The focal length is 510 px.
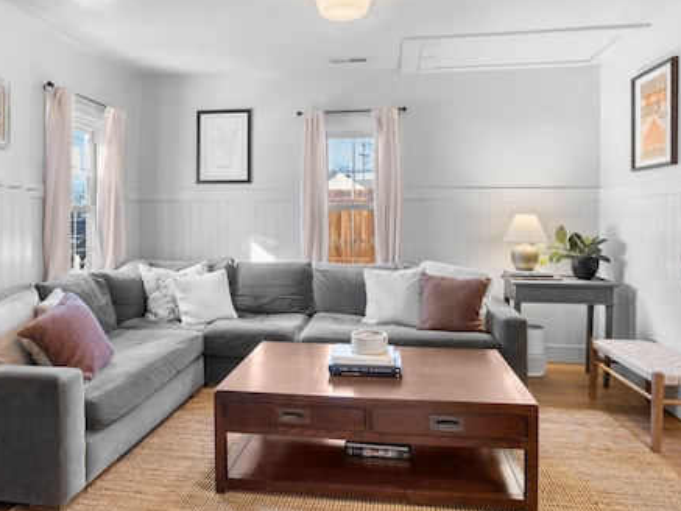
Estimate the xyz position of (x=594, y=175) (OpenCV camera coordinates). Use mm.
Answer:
(2078, -665, 4258)

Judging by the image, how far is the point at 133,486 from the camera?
2227 mm

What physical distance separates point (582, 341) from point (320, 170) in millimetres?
2591

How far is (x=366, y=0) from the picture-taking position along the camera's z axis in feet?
7.90

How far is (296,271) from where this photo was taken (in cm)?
404

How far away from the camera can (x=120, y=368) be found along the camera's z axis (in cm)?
249

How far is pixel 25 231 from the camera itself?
124 inches

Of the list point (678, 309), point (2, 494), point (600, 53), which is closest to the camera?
point (2, 494)

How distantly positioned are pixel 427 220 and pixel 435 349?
1.74 m

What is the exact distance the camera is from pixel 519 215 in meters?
4.06

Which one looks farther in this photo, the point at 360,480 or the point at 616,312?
the point at 616,312

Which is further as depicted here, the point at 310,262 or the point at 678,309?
the point at 310,262

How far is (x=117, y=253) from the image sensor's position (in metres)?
4.06

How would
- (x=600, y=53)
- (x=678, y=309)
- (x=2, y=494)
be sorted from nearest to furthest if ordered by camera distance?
(x=2, y=494) → (x=678, y=309) → (x=600, y=53)

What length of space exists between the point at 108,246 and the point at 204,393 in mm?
1496

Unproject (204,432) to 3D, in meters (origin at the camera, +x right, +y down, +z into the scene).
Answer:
(-0.73, 0.95, 2.78)

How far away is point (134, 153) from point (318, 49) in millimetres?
1970

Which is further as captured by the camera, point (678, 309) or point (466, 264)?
point (466, 264)

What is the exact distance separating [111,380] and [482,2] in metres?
2.87

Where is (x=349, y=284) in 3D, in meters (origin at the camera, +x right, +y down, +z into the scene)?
(0.07, 0.22, 3.96)

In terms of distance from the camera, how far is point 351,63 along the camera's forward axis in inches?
163

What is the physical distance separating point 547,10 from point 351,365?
2466mm

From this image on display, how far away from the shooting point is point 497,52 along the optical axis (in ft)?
12.5
